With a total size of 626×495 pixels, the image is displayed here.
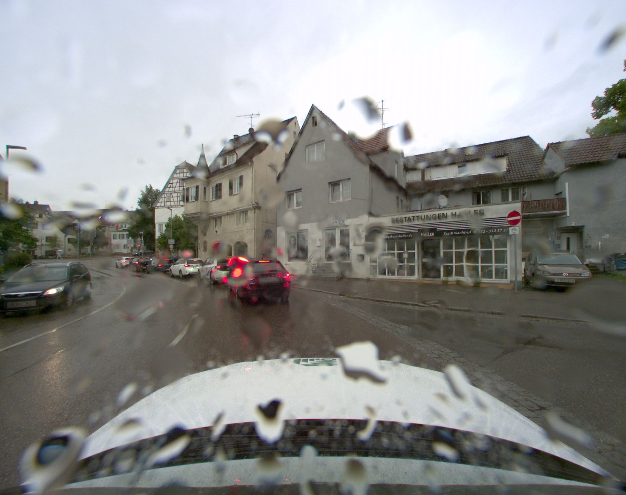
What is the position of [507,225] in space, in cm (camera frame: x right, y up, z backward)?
(790, 89, -1091)

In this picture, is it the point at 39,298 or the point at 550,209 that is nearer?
the point at 39,298

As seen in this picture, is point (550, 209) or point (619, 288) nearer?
point (619, 288)

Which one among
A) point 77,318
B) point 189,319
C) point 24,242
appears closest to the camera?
point 189,319

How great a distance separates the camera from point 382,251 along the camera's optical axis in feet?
49.0

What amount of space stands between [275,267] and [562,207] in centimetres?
2115

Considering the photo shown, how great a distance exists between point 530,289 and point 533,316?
6498mm

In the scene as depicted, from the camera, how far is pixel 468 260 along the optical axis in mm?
13017

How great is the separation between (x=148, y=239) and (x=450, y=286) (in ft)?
253

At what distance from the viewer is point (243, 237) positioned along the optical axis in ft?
76.0

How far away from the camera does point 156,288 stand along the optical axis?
43.9ft

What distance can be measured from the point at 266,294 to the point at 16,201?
50.4 ft

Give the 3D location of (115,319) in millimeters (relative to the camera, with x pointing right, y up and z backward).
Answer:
(-5175, -1859, -6850)

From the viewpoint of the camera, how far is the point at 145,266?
2894cm

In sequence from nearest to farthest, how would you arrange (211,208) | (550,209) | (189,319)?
(189,319)
(550,209)
(211,208)

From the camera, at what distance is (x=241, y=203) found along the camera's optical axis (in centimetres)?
2302

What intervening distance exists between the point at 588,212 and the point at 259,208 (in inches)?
912

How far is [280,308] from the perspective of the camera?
8128 mm

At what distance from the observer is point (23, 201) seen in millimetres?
14056

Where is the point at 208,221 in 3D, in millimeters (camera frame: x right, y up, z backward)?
(-10610, 2581, -26944)

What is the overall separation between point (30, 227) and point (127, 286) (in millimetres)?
5428

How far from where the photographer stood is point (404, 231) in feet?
50.5

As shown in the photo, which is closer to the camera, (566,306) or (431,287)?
(566,306)
